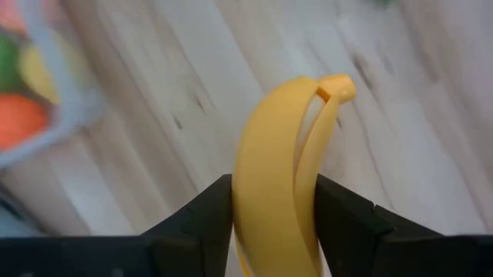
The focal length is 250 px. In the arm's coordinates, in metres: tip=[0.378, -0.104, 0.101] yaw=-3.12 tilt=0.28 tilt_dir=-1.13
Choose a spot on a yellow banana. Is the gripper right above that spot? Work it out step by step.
Yellow banana: at (279, 169)
Where the gripper would land: (271, 182)
Error right in the image: about 0.003 m
Error up in the image: about 0.012 m
Image right, in the arm's axes = (cos(yaw), sin(yaw)) = (cos(-3.12), sin(-3.12)) = (-1.000, -0.022)
Image up, in the arm's axes = (-sin(yaw), cos(yaw)) = (0.022, -1.000)
Move = error right * image right + error up * image up = 0.003 * (-1.000, -0.022) + 0.012 * (0.022, -1.000) = (-0.003, -0.012) m
New position = tip + move = (0.378, -0.104) + (-0.003, -0.012) = (0.375, -0.116) m
Length of the move = sqrt((-0.003)^2 + (-0.012)^2) = 0.012 m
Lined up (within 0.02 m)? 0.012 < 0.02, so yes
